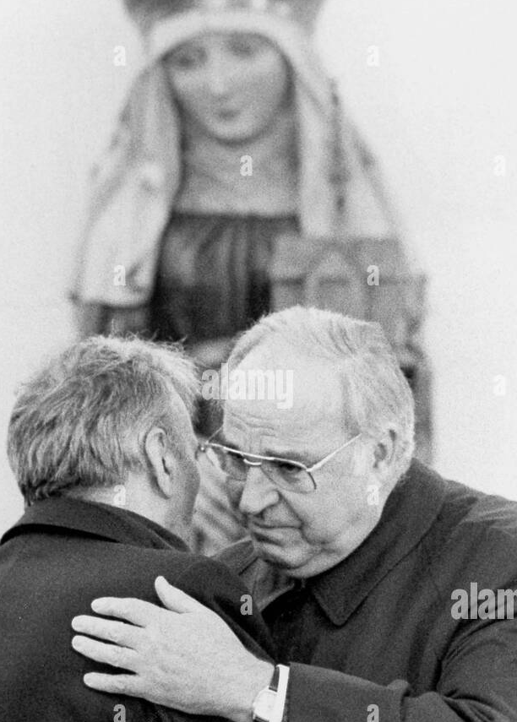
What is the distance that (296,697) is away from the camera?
2340mm

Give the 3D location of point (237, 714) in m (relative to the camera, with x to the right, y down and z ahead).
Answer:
(-0.03, 0.56, 2.31)

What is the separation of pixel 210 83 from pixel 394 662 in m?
1.69

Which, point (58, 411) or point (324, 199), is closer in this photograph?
point (58, 411)

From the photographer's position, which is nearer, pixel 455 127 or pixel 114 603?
pixel 114 603

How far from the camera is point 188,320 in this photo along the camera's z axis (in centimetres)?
370

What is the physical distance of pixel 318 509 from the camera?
265 cm

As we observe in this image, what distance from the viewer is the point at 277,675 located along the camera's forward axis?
2.36 metres

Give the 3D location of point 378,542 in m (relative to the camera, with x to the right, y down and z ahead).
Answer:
(0.22, 0.34, 2.72)

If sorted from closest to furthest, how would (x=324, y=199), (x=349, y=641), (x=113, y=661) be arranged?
1. (x=113, y=661)
2. (x=349, y=641)
3. (x=324, y=199)

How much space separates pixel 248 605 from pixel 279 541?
25 cm

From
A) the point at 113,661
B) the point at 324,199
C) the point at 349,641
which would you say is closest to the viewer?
the point at 113,661

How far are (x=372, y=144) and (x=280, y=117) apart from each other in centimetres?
24

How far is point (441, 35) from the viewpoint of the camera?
3.71 metres

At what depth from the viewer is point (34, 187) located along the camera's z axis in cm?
372

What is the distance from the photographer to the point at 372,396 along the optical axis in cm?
269

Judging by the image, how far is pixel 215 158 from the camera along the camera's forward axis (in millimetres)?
3731

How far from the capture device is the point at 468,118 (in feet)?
12.1

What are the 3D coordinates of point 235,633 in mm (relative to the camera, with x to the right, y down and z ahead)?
(-38, 449, 2391)

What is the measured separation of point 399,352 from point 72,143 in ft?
3.22

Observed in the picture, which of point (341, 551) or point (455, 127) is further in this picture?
point (455, 127)

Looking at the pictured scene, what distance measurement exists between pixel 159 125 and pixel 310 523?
144 centimetres

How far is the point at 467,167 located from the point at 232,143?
59cm
